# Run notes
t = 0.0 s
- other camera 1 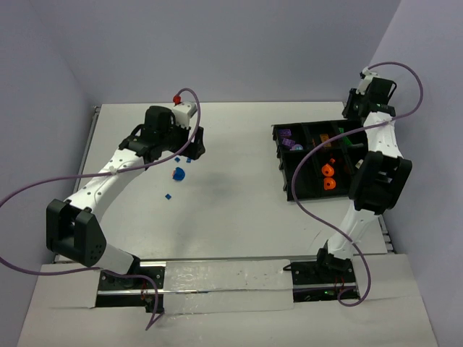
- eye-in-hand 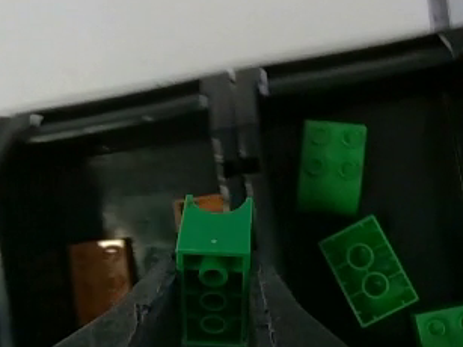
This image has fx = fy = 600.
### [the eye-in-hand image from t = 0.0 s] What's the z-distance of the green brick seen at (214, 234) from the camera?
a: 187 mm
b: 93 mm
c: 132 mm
c

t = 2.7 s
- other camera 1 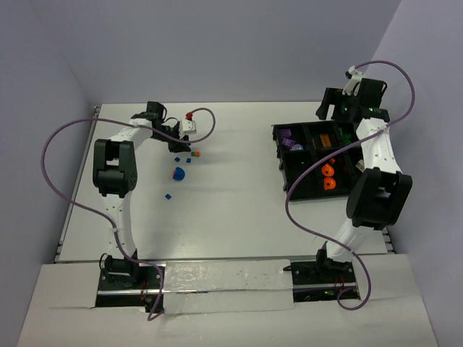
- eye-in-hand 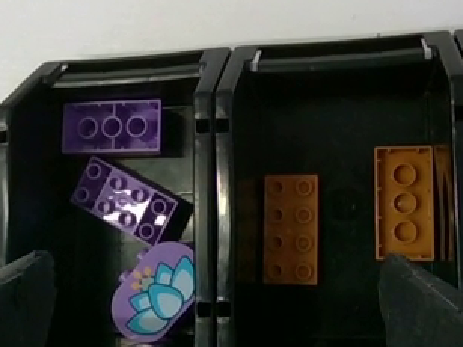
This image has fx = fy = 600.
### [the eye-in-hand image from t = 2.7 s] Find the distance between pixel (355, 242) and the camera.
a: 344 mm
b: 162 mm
a

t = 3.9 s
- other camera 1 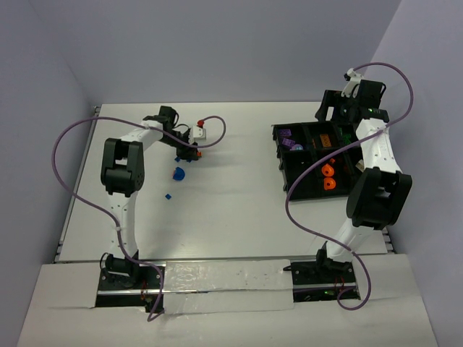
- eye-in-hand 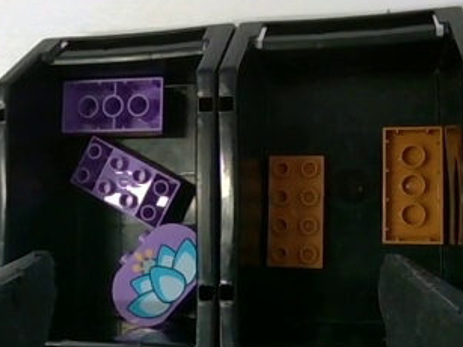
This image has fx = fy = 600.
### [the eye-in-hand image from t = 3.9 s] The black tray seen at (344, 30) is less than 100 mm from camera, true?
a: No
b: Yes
a

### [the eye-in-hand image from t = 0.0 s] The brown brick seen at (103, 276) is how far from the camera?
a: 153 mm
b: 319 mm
b

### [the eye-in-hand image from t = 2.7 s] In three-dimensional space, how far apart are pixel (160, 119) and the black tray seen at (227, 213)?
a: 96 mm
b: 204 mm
a

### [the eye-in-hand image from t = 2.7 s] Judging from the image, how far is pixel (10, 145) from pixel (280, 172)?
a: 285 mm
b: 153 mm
b

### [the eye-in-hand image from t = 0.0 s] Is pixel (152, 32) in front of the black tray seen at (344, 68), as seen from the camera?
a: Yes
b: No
b

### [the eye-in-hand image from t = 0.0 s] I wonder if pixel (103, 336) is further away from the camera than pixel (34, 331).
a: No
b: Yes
a

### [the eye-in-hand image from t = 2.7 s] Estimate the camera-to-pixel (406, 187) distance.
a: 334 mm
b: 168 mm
a

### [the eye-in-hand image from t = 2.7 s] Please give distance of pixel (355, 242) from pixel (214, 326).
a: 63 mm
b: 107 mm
b

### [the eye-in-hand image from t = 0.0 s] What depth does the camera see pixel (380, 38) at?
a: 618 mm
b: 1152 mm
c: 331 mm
c

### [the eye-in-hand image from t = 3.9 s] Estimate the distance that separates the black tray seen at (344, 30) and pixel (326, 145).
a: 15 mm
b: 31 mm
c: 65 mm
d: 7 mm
c

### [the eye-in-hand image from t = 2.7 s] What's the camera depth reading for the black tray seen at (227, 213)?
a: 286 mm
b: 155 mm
a

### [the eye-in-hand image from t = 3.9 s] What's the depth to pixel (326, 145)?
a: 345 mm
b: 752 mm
a

